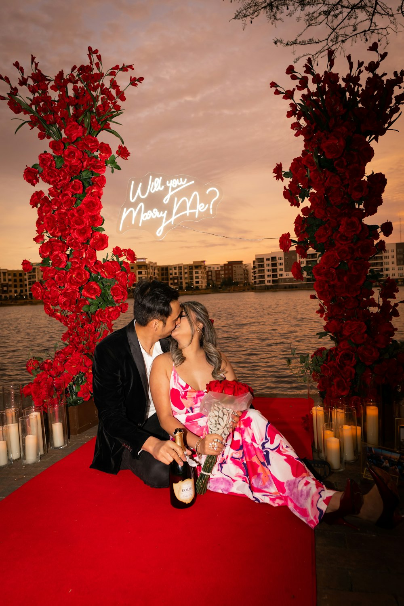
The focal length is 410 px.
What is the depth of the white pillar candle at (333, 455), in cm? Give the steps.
Endpoints: (332, 436), (334, 470)
Real size ~ 25.8 cm
Size in the image = sqrt((334 - 332)**2 + (470 - 436)**2) = 34 px
Depth = focal length * real size / size in the image = 410 * 25.8 / 34 = 311.1 cm
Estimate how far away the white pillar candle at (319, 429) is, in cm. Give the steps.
Endpoints: (319, 406), (321, 452)
Real size ~ 37.8 cm
Size in the image = sqrt((321 - 319)**2 + (452 - 406)**2) = 46 px
Depth = focal length * real size / size in the image = 410 * 37.8 / 46 = 336.9 cm
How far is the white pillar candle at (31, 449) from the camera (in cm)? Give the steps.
Endpoints: (31, 434), (31, 463)
Real size ~ 26.0 cm
Size in the image = 463 - 434 = 29 px
Depth = focal length * real size / size in the image = 410 * 26.0 / 29 = 367.6 cm
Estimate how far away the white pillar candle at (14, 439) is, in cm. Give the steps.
Endpoints: (12, 423), (15, 460)
Real size ~ 33.9 cm
Size in the image = sqrt((15 - 12)**2 + (460 - 423)**2) = 37 px
Depth = focal length * real size / size in the image = 410 * 33.9 / 37 = 375.6 cm
